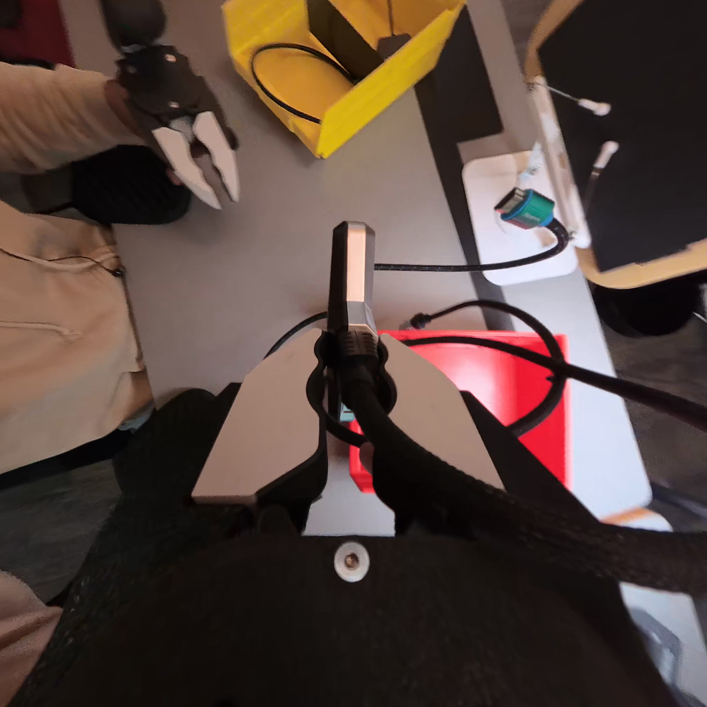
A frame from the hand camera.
point (443, 590) distance from viewpoint (m) = 0.05
the switch located at (354, 269) distance from viewpoint (m) = 0.13
the yellow bin located at (367, 95) distance from viewpoint (m) = 0.45
point (522, 263) distance from viewpoint (m) = 0.47
